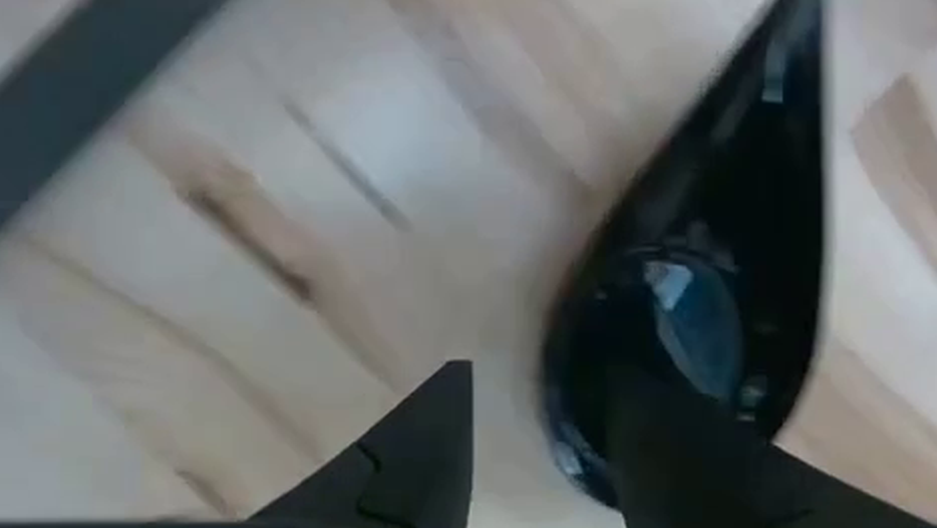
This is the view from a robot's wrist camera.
Prompt: For the next grasp on the teardrop plate located at x=709, y=294, shift left or shift right? Tell me briefly.
Response: Right.

Prompt: How far should the fingers shift up or down, in the wrist frame, to be in line with the teardrop plate located at x=709, y=294? A rough figure will do. Tell me briefly.
Response: Go 0.01 m up.

Prompt: What's the camera's distance to the teardrop plate located at x=709, y=294? A rough figure will do. Tell me briefly.
Response: Close to 0.12 m.

